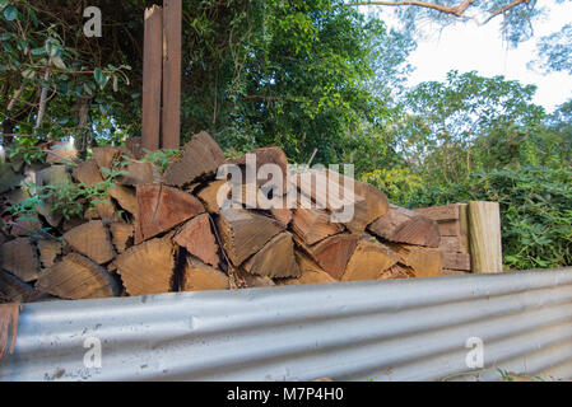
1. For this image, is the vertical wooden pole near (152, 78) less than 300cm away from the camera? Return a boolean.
True
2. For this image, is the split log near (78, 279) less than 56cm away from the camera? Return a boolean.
False
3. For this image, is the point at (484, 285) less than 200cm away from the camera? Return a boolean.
True
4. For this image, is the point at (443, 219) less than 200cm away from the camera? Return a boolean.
True
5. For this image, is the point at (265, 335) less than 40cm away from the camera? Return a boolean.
False
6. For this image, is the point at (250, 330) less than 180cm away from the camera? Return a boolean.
True
